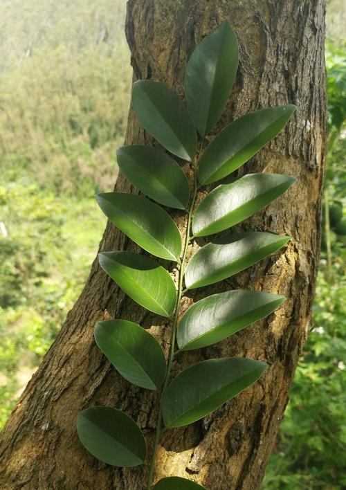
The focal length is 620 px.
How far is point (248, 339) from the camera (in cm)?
42.3
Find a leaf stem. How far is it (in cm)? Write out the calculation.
Position in the image: (174, 321)
Edge pixels: (149, 487), (202, 141)
Size in the image = sqrt((202 - 149)**2 + (487 - 141)**2) = 350 px
Physical size ~ 24.0 cm
Distance = focal length * physical size / size in the image = 620 * 24.0 / 350 = 42.5 cm
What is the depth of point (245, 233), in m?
0.43
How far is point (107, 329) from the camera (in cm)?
40.9
